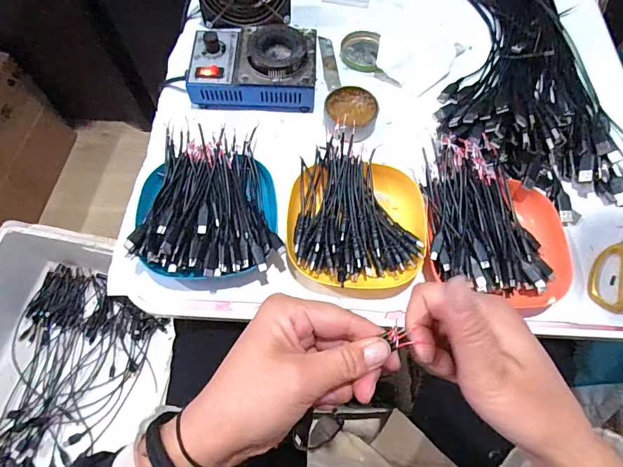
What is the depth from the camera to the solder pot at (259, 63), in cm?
49.9
